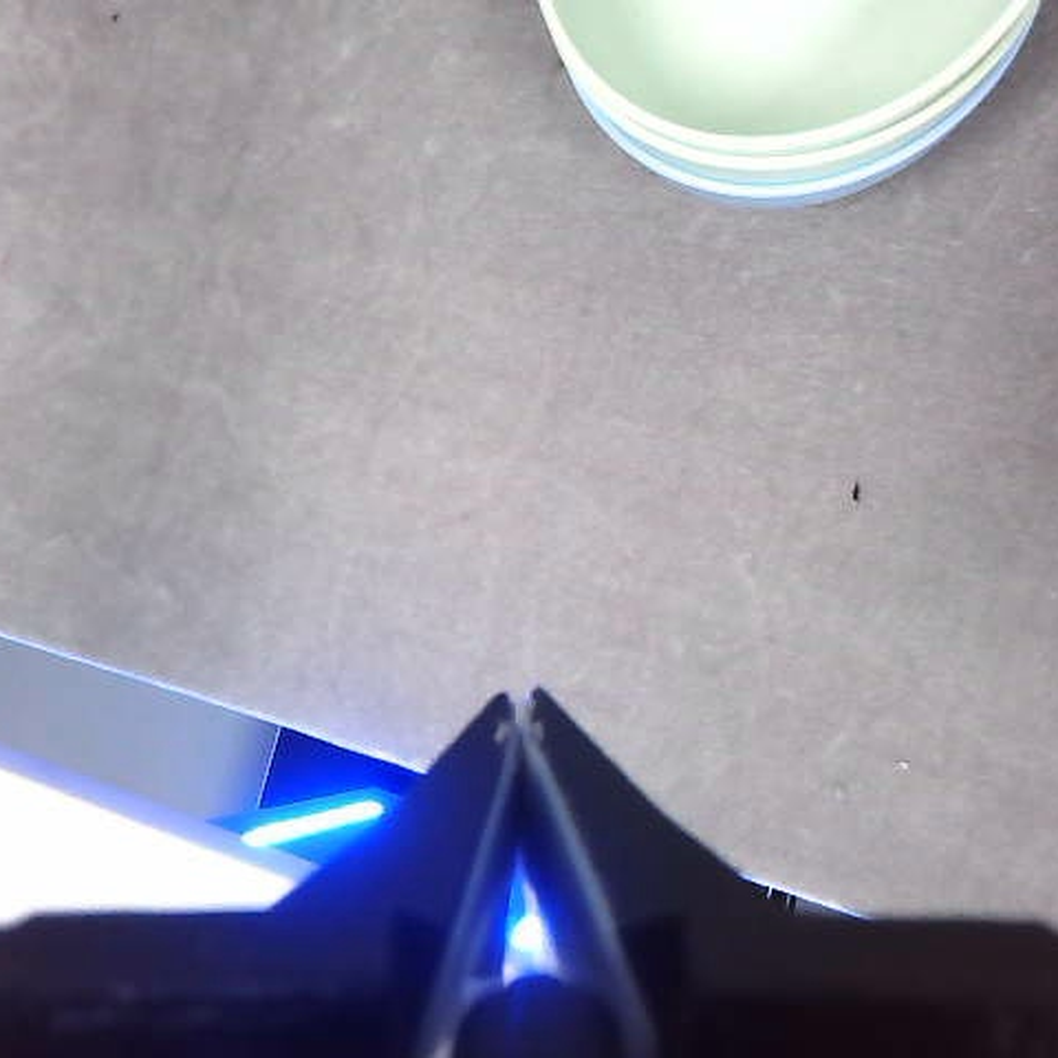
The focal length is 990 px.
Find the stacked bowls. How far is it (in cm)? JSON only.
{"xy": [790, 102], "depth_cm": 33.1}
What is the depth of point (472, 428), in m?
0.36
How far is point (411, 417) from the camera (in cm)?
36.2
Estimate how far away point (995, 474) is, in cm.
30.9
